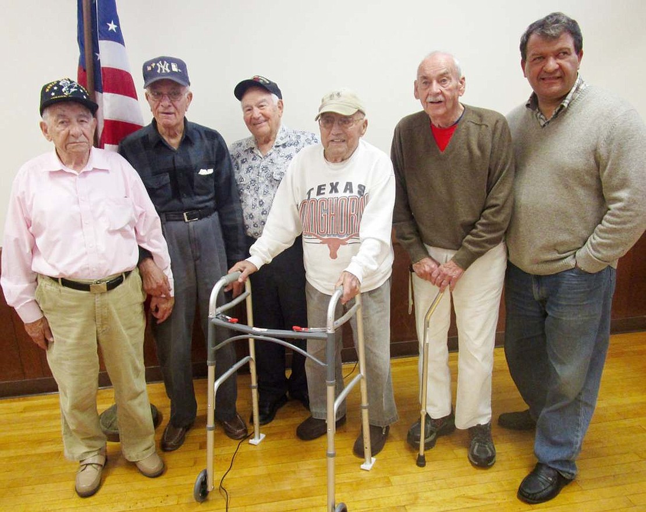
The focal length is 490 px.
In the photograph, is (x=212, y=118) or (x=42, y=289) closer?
(x=42, y=289)

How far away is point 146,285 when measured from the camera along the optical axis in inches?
90.3

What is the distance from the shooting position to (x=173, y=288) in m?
2.36

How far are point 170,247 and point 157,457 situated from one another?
1.01 metres

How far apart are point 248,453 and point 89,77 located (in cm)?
201

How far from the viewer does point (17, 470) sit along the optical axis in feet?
7.95

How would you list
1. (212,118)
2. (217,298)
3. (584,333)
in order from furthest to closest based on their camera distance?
(212,118)
(217,298)
(584,333)

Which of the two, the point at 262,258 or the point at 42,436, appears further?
the point at 42,436

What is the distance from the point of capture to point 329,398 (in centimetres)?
178

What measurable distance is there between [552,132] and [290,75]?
1587 millimetres

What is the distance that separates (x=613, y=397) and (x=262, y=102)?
255 cm

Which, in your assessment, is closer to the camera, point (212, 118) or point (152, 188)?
point (152, 188)

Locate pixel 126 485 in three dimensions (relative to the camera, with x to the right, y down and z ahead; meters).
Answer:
(-0.91, 1.06, 2.28)

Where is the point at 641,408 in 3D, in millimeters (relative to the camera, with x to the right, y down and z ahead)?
(1758, 843, 2727)

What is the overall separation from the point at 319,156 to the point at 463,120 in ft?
2.05

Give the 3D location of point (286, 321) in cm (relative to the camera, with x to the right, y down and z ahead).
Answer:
(-20, 35, 266)

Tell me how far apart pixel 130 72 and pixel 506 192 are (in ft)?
6.15

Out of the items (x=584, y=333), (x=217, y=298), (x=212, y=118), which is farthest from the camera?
(x=212, y=118)

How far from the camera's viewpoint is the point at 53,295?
80.3 inches

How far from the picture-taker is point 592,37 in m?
3.21

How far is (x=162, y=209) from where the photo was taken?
2.36 metres

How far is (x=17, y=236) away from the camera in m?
1.99

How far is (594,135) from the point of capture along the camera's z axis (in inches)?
71.6
